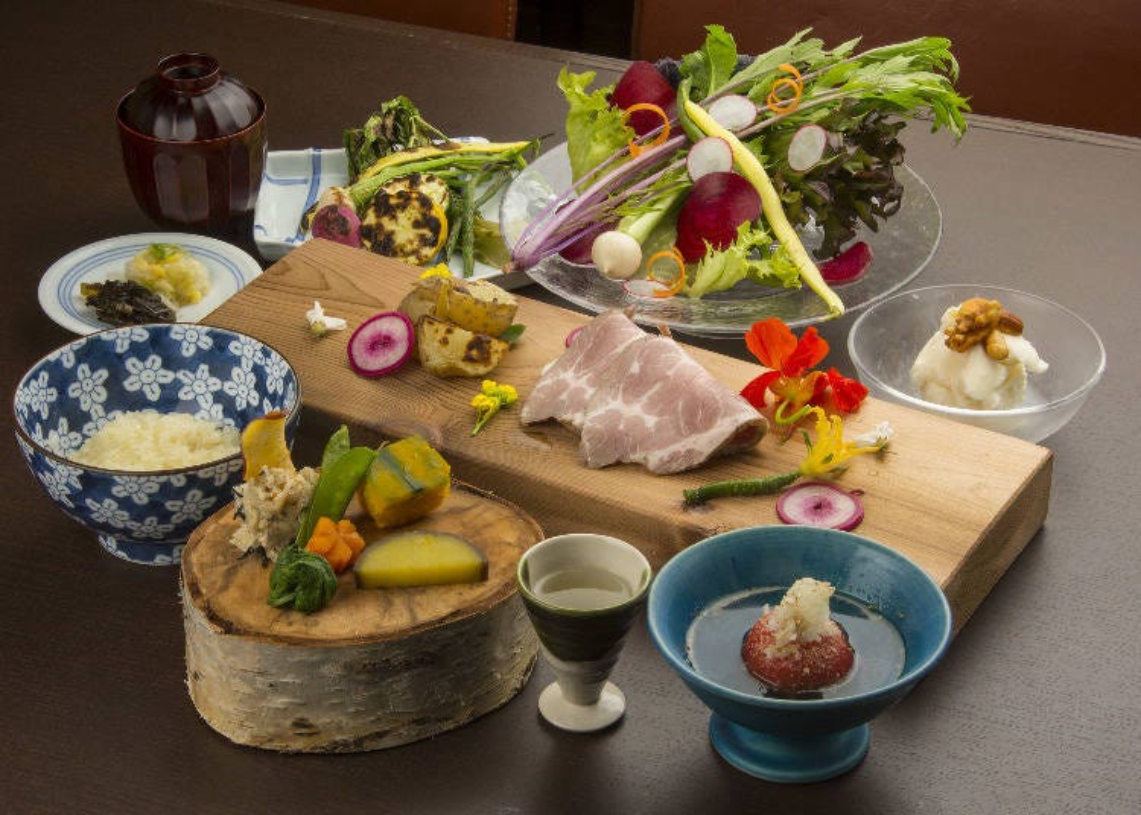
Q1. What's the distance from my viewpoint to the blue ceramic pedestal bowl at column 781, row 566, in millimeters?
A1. 931

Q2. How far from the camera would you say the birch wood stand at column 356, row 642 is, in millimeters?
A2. 892

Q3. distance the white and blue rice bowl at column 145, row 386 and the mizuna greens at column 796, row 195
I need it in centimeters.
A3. 35.1

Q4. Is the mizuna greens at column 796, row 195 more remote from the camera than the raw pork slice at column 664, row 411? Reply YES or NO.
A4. YES

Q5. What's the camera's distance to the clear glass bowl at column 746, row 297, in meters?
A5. 1.187

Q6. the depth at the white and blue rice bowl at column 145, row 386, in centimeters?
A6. 106.0

